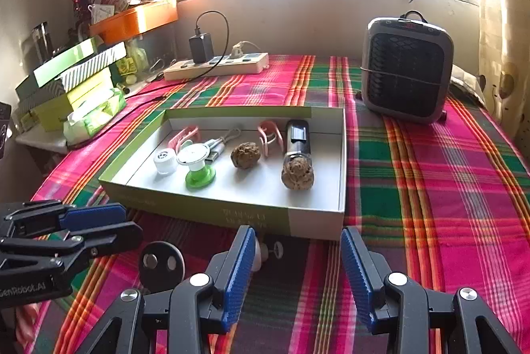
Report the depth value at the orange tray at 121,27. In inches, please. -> about 17.5 inches
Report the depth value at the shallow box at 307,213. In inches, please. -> about 6.4 inches
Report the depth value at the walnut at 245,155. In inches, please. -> about 9.1 inches
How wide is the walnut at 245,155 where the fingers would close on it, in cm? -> about 3.0 centimeters
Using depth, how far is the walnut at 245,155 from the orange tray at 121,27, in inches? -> about 23.3 inches
